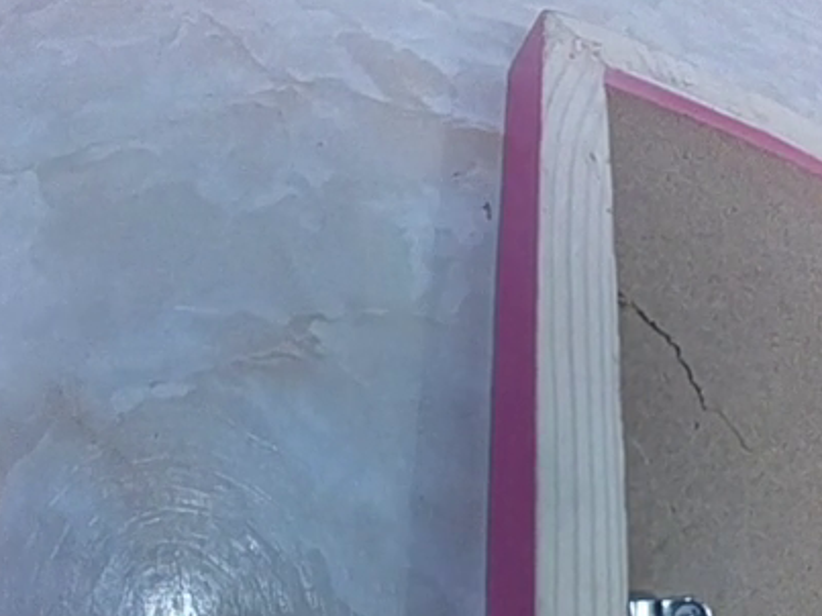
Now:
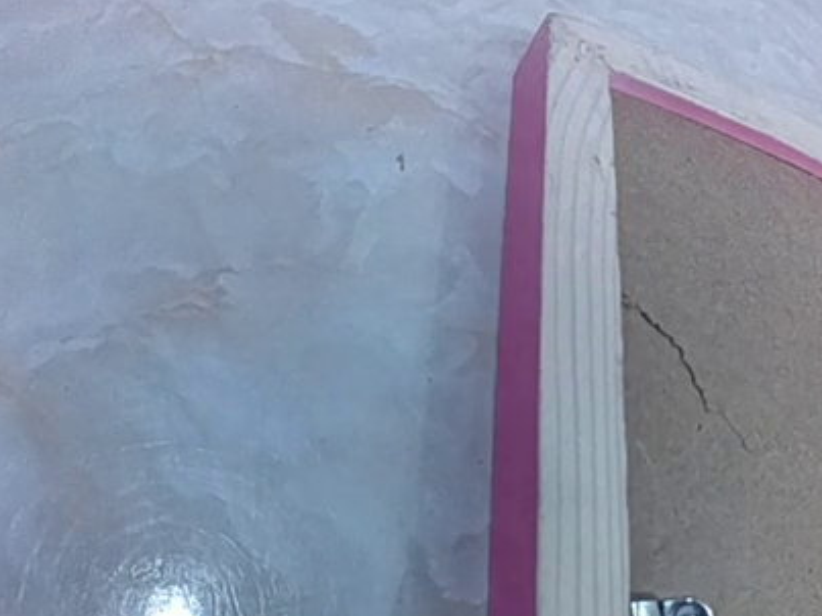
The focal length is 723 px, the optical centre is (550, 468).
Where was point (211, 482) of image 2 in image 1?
[311, 537]
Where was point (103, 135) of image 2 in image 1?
[183, 166]
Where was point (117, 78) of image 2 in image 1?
[195, 105]
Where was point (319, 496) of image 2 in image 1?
[418, 552]
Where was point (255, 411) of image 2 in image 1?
[354, 465]
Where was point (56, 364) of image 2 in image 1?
[145, 409]
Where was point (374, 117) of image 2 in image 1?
[459, 161]
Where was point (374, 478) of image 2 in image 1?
[471, 534]
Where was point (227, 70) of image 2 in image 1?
[309, 103]
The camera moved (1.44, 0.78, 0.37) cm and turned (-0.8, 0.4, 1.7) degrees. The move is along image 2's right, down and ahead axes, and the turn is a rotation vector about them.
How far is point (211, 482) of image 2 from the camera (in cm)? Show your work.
Same point in image 1: (311, 537)
Lens distortion: too large to triangulate
Depth ≈ 9.8 cm
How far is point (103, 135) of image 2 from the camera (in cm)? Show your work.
Same point in image 1: (183, 166)
Lens distortion: too large to triangulate
Depth ≈ 10.5 cm
